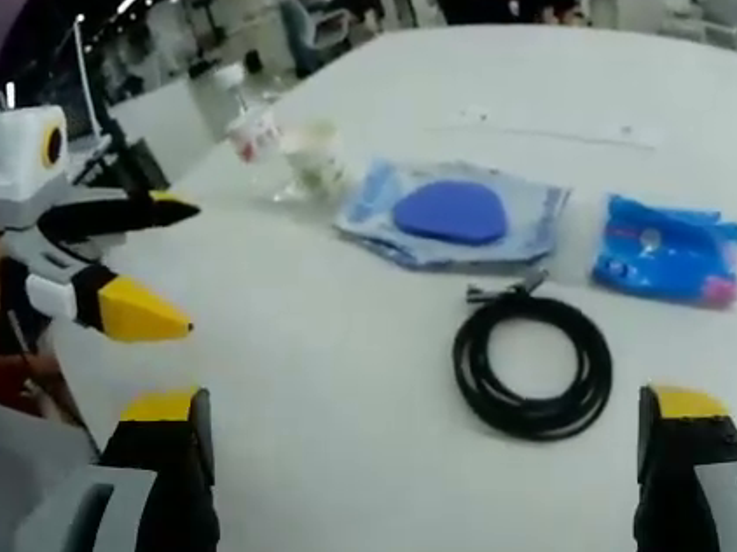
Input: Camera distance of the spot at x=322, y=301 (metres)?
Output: 0.323
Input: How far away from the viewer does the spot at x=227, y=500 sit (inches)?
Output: 8.7
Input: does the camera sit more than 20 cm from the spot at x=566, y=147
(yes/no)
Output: Yes
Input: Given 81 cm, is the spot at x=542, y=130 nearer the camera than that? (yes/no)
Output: Yes
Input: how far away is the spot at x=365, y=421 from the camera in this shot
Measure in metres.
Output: 0.239
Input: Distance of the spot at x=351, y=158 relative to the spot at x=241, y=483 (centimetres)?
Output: 39.9
